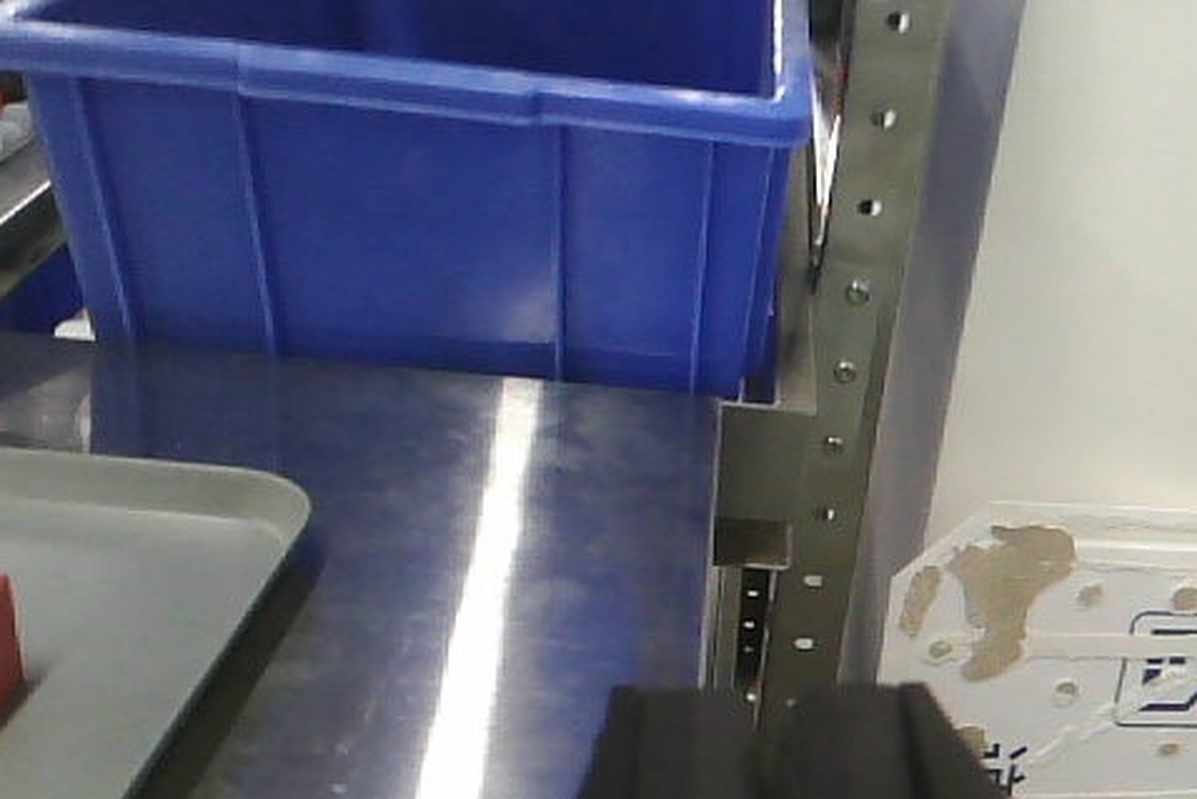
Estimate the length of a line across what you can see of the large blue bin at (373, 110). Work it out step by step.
Real size: about 31.2 cm
Edges: (31, 79), (794, 149)
Size in the image = sqrt((794 - 31)^2 + (149 - 79)^2) = 766 px
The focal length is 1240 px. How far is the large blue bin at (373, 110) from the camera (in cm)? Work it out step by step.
Depth = focal length * real size / size in the image = 1240 * 31.2 / 766 = 50.5 cm
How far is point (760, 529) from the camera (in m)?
0.626
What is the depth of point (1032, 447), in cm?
80.6
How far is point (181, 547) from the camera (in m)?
0.421
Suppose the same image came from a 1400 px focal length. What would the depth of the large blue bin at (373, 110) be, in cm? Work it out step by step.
Depth = focal length * real size / size in the image = 1400 * 31.2 / 766 = 57.0 cm
